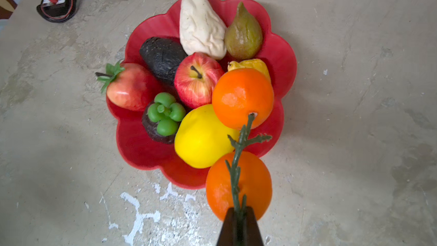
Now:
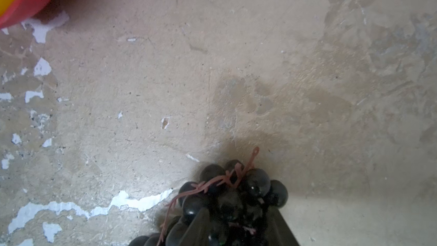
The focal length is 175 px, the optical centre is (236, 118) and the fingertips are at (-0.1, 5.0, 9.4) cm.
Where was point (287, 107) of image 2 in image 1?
out of view
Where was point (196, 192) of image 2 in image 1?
out of view
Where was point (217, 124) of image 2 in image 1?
out of view
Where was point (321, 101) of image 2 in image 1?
out of view
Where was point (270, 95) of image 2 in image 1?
[347, 240]
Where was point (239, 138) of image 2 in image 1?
out of view
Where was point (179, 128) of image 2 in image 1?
out of view
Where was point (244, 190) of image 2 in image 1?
out of view
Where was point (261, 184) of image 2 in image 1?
out of view
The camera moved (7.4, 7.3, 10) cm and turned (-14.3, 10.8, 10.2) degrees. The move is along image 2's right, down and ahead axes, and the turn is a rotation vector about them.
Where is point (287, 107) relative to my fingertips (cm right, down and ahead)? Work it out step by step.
Same point in image 1: out of view, so can't triangulate
Depth ≈ 14.7 cm
Right of the camera = (x - centre x) * depth / focal length = (287 - 236) * 14.7 / 175 = 4.3 cm
Down from the camera = (y - centre y) * depth / focal length = (107 - 118) * 14.7 / 175 = -0.9 cm
Offset = (right, down, depth) - fingertips = (4.3, -0.9, 14.7) - (-0.1, 5.0, 9.4) = (4.4, -5.9, 5.3) cm
Between the fingers? no
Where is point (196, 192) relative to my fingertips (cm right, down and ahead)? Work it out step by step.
Same point in image 1: out of view, so can't triangulate
Depth ≈ 10.9 cm
Right of the camera ≈ -2.5 cm
Down from the camera ≈ 4.3 cm
Offset = (right, down, depth) - fingertips = (-2.5, 4.3, 10.9) - (-0.1, 5.0, 9.4) = (-2.4, -0.7, 1.5) cm
Between the fingers? no
